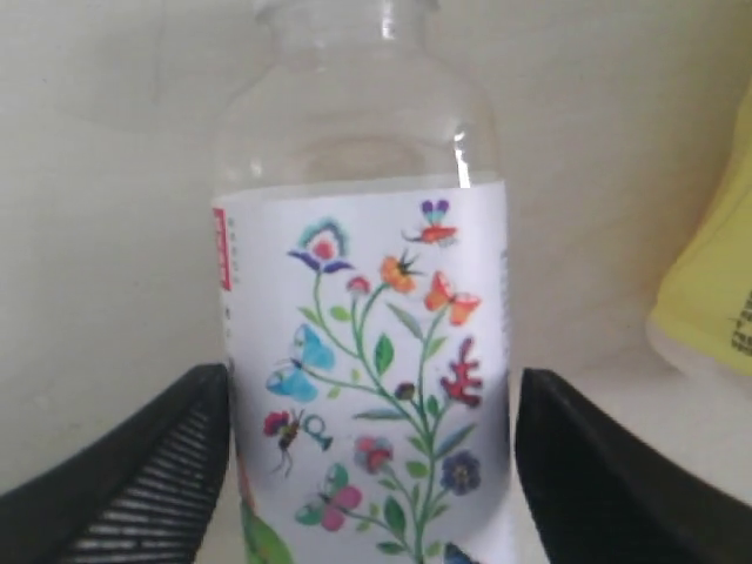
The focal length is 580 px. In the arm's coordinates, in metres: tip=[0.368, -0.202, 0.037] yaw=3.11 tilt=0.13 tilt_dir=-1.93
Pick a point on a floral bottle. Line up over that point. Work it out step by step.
Floral bottle: at (364, 354)
Going straight down, the gripper lands at: (381, 410)
Gap right in the image ≈ -0.004 m
Gap up in the image ≈ 0.016 m
Image right, in the arm's axes = (cos(yaw), sin(yaw)) = (cos(3.11), sin(3.11)) = (-1.000, 0.032)
Image up, in the arm's axes = (-sin(yaw), cos(yaw)) = (-0.032, -1.000)
Move = gap right × image right + gap up × image up = -0.004 × (-1.000, 0.032) + 0.016 × (-0.032, -1.000) = (0.003, -0.016) m
Target = tip + move = (0.368, -0.202) + (0.003, -0.016) = (0.371, -0.218) m
Length of the move = √(0.003² + (-0.016)²) = 0.016 m
Already lined up (within 0.02 m)? 0.016 < 0.02, so yes
